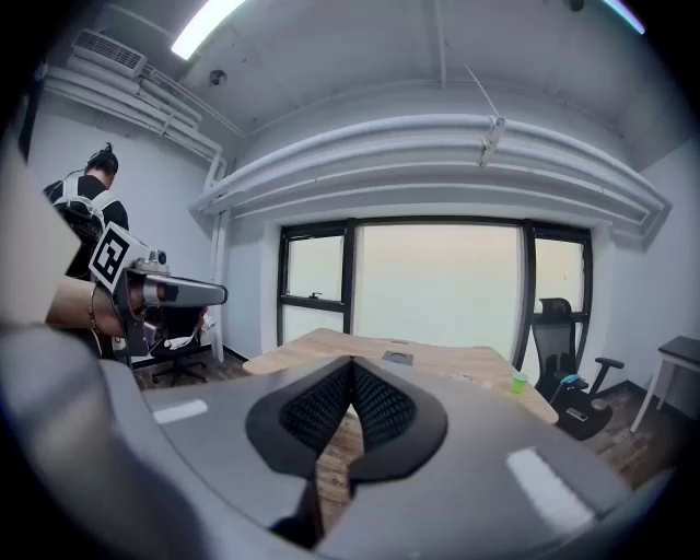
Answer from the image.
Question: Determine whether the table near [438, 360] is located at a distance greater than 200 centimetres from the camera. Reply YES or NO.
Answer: NO.

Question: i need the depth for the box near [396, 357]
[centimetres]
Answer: 78.4 centimetres.

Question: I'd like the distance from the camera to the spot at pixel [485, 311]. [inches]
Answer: 49.3 inches.

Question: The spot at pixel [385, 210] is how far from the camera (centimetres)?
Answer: 135.5 centimetres.

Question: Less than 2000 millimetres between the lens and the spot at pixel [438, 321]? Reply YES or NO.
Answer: YES.

